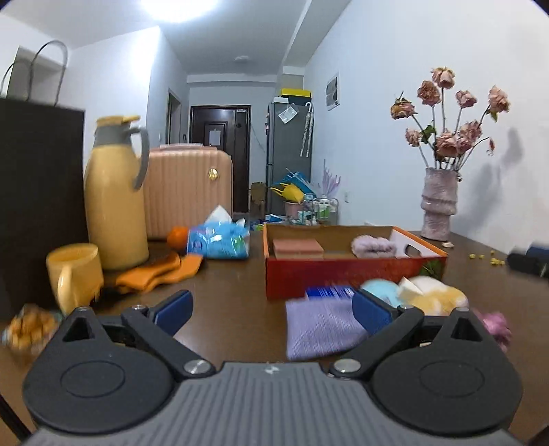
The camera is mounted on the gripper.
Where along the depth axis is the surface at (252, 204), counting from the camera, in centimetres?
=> 473.4 cm, roughly.
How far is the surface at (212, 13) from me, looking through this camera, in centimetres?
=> Close to 202.8 cm.
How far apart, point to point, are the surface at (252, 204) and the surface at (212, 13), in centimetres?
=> Just about 333.3 cm.
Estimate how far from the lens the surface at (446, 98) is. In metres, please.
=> Looks like 0.833 m.
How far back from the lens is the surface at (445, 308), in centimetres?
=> 26.4 cm.
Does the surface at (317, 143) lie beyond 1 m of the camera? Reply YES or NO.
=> YES
